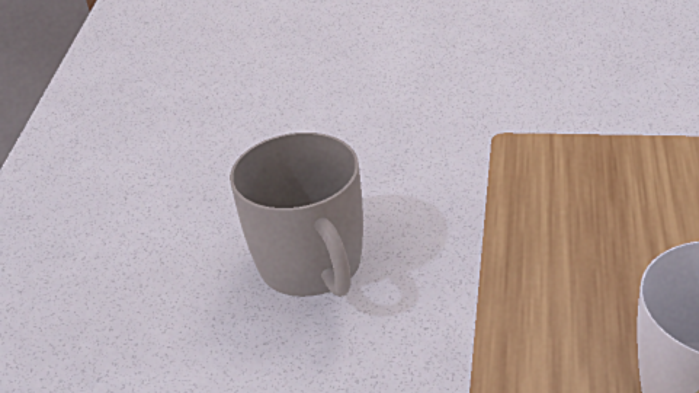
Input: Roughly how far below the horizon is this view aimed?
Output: 38 deg
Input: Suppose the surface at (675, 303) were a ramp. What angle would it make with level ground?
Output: 83 deg
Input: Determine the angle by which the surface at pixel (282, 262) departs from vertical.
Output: 4 deg
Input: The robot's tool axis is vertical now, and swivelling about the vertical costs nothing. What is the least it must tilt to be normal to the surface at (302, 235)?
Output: 89 deg
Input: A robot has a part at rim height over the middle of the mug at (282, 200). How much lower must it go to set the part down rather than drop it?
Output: 3.1 inches
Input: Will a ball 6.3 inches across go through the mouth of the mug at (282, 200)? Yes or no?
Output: no
